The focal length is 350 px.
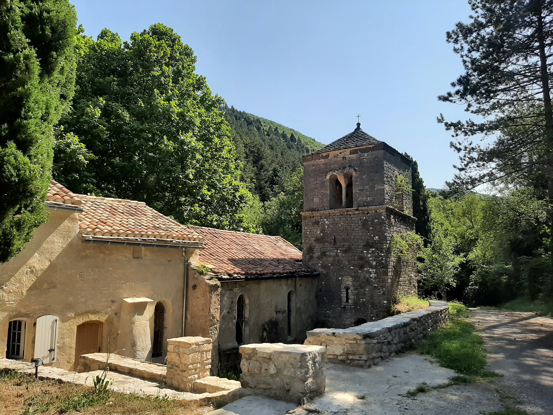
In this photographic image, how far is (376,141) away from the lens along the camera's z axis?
1636cm

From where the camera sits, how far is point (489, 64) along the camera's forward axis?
12.1 m

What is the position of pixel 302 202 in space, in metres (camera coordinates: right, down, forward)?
(2.29, -0.41, 30.58)

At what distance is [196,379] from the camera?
6.53 meters

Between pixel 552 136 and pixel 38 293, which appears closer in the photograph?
pixel 38 293

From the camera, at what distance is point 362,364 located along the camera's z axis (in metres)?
6.99

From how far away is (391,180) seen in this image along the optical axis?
54.5 ft

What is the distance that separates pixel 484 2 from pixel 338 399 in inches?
542

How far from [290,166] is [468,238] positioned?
29571mm

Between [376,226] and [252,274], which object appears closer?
[252,274]

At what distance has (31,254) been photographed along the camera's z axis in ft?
24.4

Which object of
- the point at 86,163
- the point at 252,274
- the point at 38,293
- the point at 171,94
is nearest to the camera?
the point at 38,293

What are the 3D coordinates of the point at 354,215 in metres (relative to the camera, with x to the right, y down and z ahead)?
(3.66, 0.39, 16.23)

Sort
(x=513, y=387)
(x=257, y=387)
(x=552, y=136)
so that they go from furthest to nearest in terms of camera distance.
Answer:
(x=552, y=136)
(x=513, y=387)
(x=257, y=387)

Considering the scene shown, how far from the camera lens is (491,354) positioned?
8914 millimetres

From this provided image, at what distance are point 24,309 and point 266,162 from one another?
150ft

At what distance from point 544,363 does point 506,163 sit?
650 centimetres

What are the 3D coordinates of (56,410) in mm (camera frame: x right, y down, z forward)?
(-2984, 2744, 4695)

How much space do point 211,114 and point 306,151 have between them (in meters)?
58.0

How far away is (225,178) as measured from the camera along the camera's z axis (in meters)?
19.9

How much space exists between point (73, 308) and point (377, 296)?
1175cm

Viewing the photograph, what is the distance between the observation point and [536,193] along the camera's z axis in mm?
14641

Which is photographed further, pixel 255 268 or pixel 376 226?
pixel 376 226
